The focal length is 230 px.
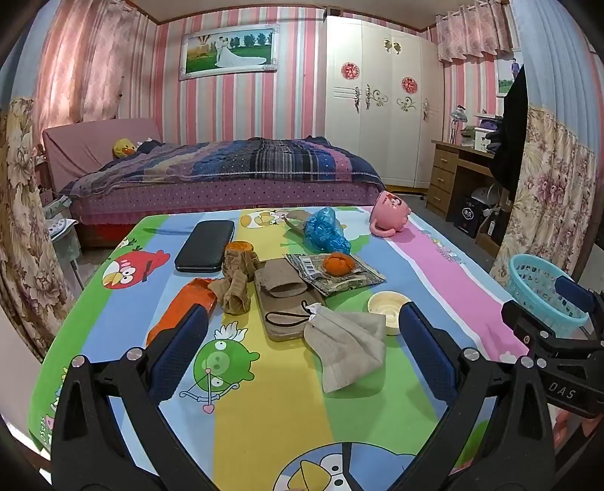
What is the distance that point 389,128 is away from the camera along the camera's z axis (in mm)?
2345

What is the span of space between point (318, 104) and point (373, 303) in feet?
10.016

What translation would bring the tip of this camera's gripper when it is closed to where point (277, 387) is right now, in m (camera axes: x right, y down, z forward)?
(-0.022, 0.098, 0.049)

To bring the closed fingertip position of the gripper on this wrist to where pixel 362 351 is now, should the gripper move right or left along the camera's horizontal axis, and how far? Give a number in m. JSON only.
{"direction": "right", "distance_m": 0.054}

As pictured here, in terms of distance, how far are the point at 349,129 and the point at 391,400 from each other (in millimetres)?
2585

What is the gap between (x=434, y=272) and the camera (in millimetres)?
339

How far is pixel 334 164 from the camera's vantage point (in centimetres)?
116.4

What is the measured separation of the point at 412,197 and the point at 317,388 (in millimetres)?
2781

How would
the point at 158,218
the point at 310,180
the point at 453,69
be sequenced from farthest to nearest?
the point at 453,69 → the point at 310,180 → the point at 158,218

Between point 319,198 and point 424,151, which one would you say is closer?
point 319,198

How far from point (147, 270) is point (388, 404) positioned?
1.243ft

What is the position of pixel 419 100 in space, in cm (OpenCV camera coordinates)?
(142.8, -169.0, 219.1)

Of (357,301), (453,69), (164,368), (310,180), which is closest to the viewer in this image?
(164,368)

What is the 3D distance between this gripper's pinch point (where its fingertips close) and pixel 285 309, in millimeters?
145

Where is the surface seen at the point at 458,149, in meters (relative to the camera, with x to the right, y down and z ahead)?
(1.392, -0.811, 1.626)

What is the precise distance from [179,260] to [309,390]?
0.271m

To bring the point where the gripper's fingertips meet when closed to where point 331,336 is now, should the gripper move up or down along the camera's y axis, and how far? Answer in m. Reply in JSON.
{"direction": "down", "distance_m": 0.054}

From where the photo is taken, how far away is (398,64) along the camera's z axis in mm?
1980

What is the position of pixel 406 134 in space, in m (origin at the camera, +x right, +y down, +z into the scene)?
(1.248, -1.263, 2.379)

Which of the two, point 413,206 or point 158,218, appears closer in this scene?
point 158,218

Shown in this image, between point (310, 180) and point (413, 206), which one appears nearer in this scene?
point (310, 180)

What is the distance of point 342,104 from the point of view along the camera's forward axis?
7.183ft

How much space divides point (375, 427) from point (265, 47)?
11.188 ft

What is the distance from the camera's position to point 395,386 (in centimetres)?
17.6

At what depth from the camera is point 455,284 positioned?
1.013 ft

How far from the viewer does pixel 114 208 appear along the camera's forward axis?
1.065 metres

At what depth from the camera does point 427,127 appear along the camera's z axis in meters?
2.345
